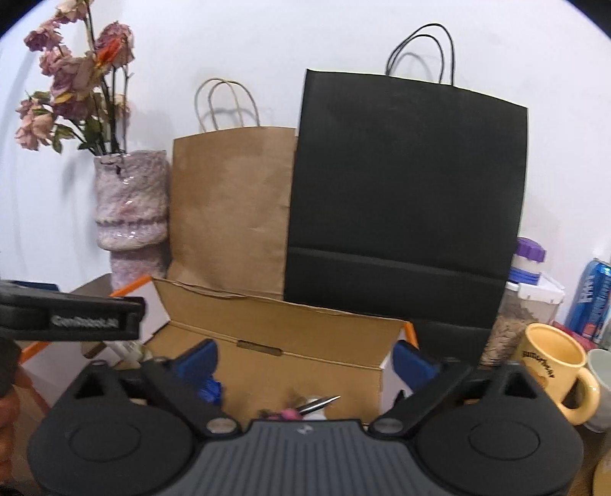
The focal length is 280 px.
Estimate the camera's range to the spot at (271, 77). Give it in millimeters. 347mm.
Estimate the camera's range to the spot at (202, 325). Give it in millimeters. 354mm.
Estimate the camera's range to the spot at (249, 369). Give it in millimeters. 304mm.
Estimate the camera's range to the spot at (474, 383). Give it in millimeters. 75mm.
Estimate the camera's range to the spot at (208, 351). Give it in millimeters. 120mm.
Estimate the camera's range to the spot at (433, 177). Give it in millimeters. 254mm.
